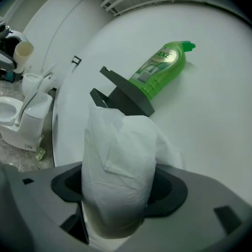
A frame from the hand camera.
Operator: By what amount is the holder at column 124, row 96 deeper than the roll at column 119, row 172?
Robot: 6.6 inches
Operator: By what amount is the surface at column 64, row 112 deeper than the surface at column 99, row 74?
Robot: 7.7 inches
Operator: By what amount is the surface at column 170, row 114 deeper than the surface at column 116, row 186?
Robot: 3.8 inches
